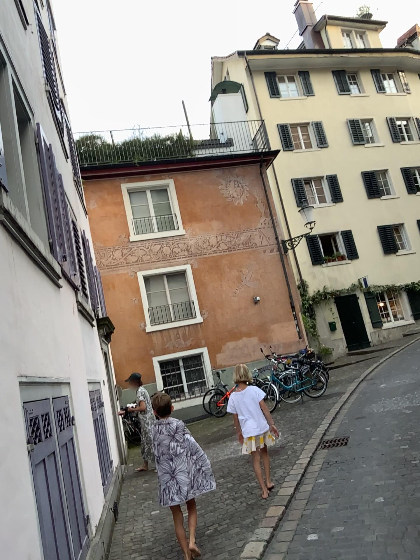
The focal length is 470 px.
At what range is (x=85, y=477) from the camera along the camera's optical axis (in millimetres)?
4027

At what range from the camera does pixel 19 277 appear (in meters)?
2.62

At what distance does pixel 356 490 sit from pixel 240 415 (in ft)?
4.09

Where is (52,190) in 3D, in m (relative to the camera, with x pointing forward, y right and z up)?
(4.35, -1.47, 0.82)

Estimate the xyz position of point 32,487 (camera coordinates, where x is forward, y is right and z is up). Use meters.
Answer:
(2.26, -0.86, -1.01)

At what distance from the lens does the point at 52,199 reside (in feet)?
14.2

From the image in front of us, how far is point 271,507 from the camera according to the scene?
4211 millimetres

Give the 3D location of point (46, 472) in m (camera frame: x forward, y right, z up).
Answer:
(2.63, -0.93, -1.09)

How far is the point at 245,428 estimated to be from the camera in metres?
4.69

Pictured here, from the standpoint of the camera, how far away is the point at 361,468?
469 centimetres

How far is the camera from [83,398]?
471 centimetres

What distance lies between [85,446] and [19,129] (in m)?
2.82

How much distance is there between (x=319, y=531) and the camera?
3.59m

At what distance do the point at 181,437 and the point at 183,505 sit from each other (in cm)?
50

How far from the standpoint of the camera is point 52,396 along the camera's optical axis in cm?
308
